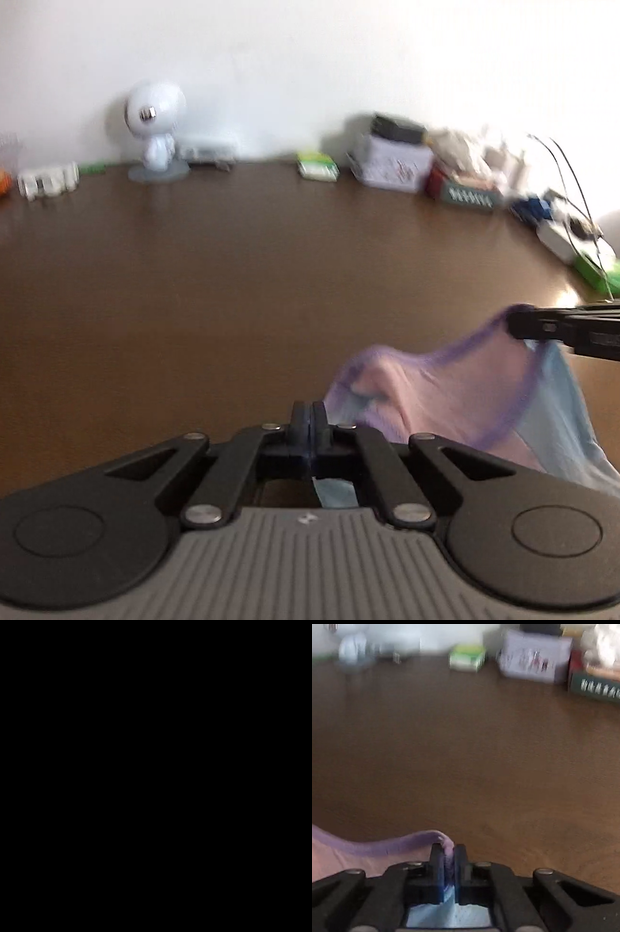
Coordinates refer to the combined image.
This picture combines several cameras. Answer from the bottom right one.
Quick one: depth of pixel column 566, row 698? Report lengths in centimeters. Approx. 33.4 centimetres.
Tell me the distance between the camera and the tissue box at pixel column 604, row 687. Report lengths in centimeters. Approx. 32.3 centimetres.
How far away does pixel column 372, row 690 sit from the point where this was shot? Report lengths in centimeters. Approx. 37.4 centimetres.
Depth difference? pixel column 506, row 687 vs. pixel column 408, row 781. Report lengths in centimeters. Approx. 13.7 centimetres.
Report the point-to-point distance between the tissue box at pixel column 604, row 687 and pixel column 506, row 687. Report lengths in centimeters. Approx. 13.4 centimetres.
Give me the depth of pixel column 354, row 711. Report lengths in centimeters. Approx. 32.9 centimetres.
Find the distance between pixel column 359, row 829 and the camera. Report lengths in centimeters. Approx. 18.7 centimetres.
